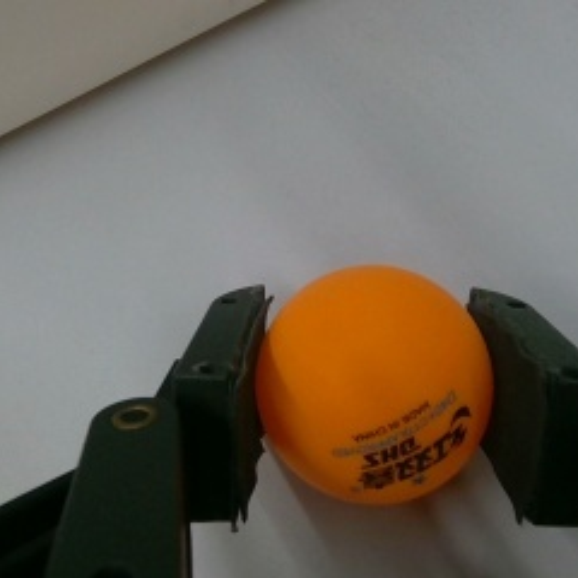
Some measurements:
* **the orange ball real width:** 0.032 metres.
